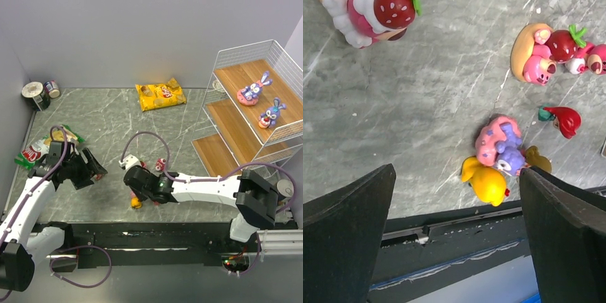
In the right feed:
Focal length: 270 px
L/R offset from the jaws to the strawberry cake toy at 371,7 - left by 1.7 inches
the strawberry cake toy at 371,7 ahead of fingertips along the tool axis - 2.2 inches
